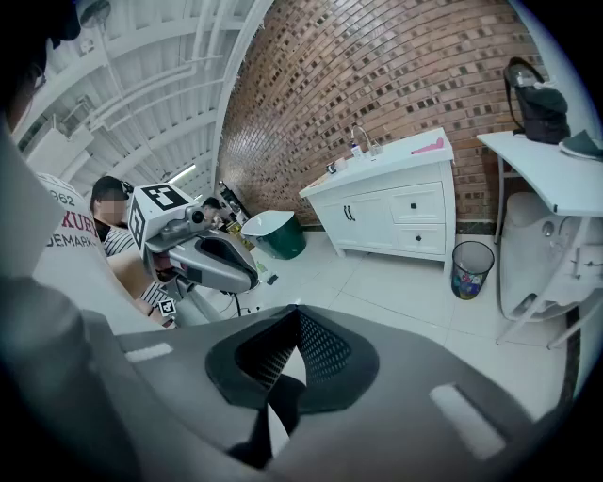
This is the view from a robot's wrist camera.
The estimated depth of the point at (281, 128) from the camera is 1.6 m.
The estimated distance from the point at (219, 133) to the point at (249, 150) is 1.3 m.
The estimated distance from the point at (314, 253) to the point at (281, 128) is 1.7 m.
